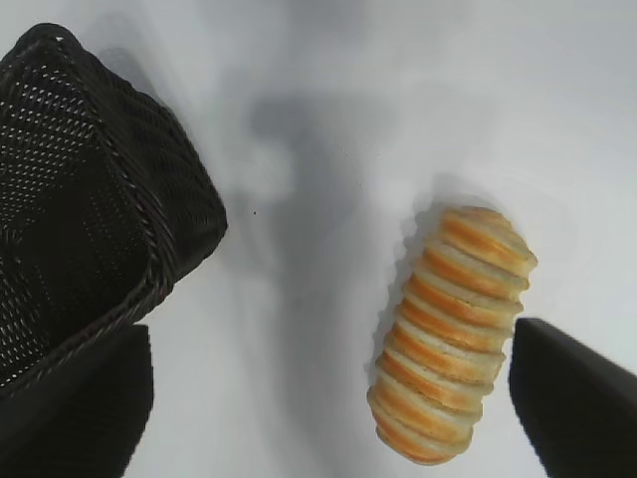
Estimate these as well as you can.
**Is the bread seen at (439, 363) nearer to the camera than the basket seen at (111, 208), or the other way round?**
the bread

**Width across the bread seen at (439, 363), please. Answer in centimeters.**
5.8 centimeters

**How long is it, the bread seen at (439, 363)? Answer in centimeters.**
13.7 centimeters

